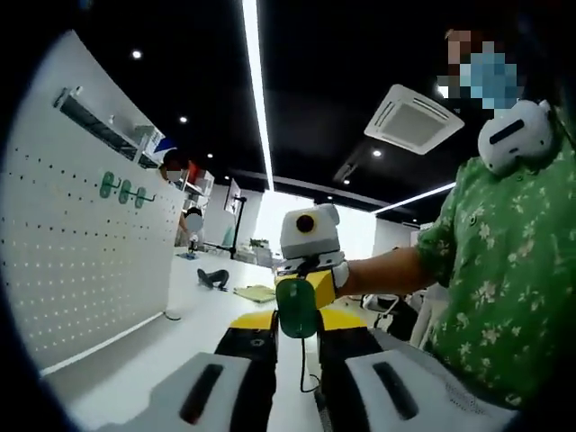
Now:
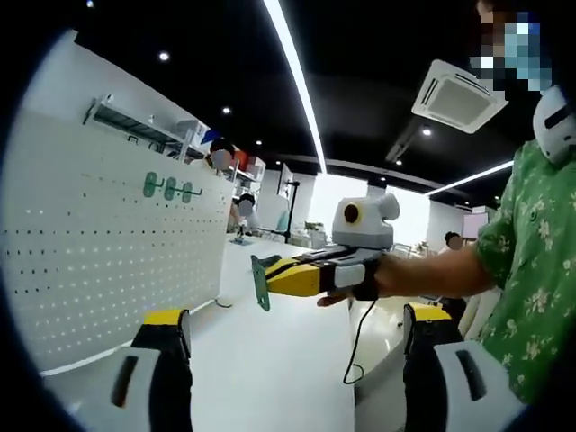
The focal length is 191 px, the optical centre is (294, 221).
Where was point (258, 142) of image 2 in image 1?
[209, 155]
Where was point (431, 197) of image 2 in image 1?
[378, 215]
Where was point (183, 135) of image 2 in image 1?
[138, 140]
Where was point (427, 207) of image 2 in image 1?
[373, 224]
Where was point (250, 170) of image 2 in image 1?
[199, 183]
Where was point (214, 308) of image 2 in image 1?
[163, 321]
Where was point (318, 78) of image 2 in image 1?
[276, 94]
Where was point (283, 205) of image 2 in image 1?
[229, 221]
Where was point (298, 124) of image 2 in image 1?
[250, 139]
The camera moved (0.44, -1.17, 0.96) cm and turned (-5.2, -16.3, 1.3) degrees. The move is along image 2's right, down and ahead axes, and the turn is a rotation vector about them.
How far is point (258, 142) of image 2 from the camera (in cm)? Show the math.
Same point in image 1: (209, 155)
Lens distortion: too large to triangulate
Depth ≈ 471.8 cm
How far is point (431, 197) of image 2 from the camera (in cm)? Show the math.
Same point in image 1: (378, 215)
Lens distortion: too large to triangulate
Depth ≈ 499.2 cm
